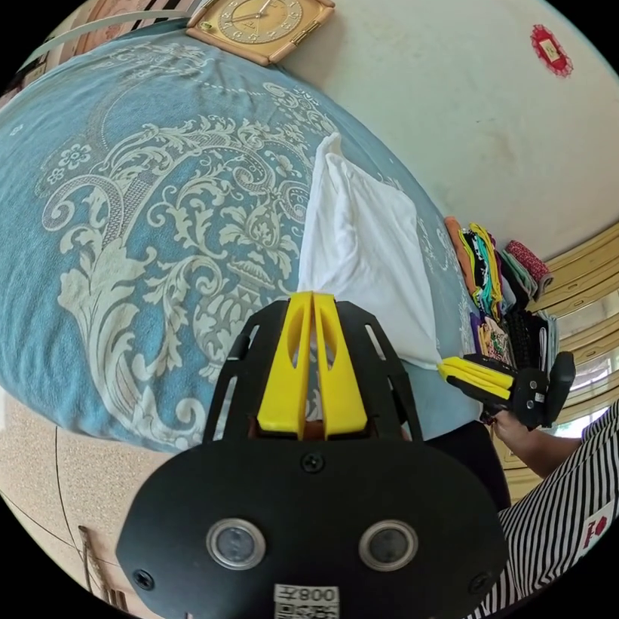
1. Tell me whether point [216, 274] is closer to the camera than point [488, 323]. Return a boolean.
true
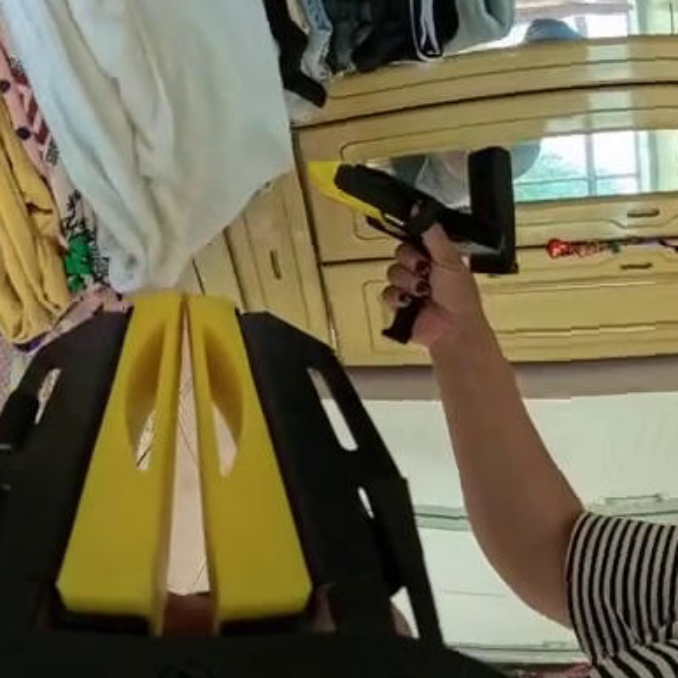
2. Tell me whether point [23, 598] is closer to the camera than point [141, 214]. Return a boolean.
true
